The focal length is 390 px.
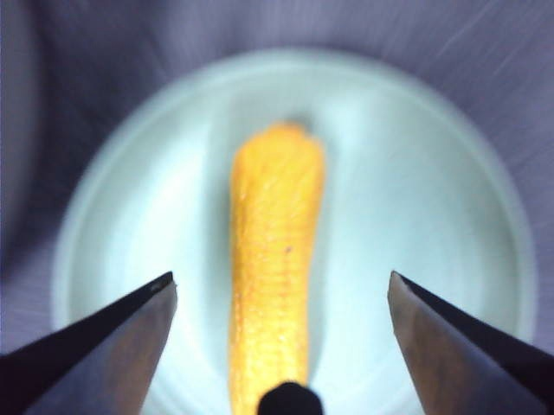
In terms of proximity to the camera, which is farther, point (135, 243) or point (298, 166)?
point (135, 243)

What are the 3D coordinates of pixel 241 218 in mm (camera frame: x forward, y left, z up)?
(150, 17, -5)

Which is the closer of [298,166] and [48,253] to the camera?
[298,166]

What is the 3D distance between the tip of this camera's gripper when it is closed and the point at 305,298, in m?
0.025

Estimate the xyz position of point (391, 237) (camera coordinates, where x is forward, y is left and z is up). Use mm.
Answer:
(187, -52, -15)

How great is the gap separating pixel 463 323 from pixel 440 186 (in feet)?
0.320

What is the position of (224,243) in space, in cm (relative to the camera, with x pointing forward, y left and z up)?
(18.3, 2.8, -1.7)

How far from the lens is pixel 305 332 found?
15.4 cm

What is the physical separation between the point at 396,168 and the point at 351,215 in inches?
1.20

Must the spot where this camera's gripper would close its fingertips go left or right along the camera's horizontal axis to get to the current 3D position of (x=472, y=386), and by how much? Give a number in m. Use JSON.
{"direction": "right", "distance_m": 0.042}

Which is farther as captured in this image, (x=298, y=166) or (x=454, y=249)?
(x=454, y=249)

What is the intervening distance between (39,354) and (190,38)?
149 mm

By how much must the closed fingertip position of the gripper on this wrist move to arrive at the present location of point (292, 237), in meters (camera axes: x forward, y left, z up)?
(0.015, -0.003, 0.014)

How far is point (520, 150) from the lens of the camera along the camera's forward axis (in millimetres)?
195

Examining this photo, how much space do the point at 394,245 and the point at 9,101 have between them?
0.536 feet

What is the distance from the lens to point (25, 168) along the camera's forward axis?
0.151m

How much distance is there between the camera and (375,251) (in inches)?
7.36

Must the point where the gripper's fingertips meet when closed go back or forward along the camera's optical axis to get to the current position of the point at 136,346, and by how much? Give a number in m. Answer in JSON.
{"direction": "back", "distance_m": 0.033}

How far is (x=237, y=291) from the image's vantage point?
153 millimetres

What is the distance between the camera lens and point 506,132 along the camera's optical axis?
19.4 cm

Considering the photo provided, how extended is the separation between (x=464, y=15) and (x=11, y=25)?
19.1 cm

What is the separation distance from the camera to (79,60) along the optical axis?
17.8cm

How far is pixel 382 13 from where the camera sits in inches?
7.36

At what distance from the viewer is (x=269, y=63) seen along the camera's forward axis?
0.158 meters

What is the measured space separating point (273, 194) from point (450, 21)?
0.419 feet
